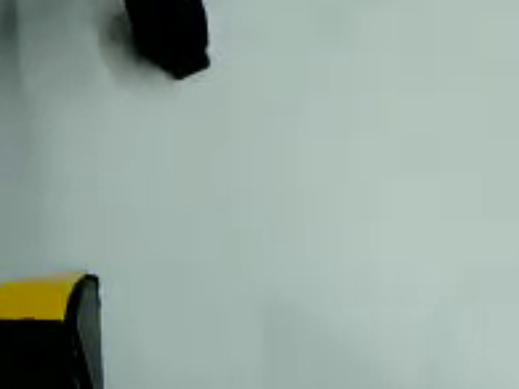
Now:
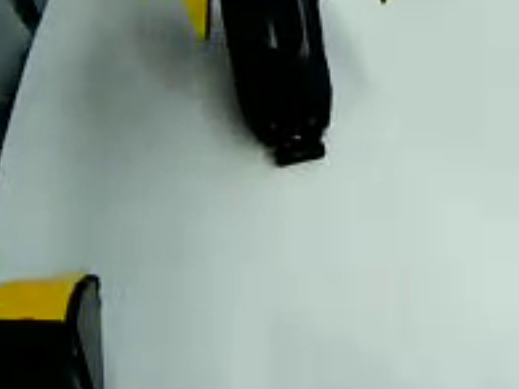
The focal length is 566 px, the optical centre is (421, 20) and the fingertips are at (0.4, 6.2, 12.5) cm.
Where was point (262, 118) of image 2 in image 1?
[159, 50]
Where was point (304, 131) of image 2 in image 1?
[192, 54]
